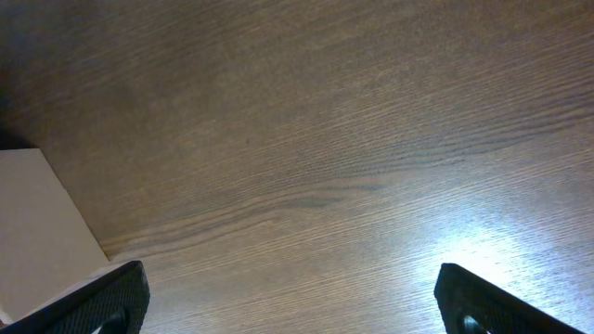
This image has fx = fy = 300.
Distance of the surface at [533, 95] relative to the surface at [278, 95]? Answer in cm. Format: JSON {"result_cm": 21.8}
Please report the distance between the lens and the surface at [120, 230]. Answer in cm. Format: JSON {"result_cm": 30.1}
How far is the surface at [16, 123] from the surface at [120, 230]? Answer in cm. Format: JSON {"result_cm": 14.7}
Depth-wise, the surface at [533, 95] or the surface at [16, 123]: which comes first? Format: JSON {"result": "surface at [533, 95]"}
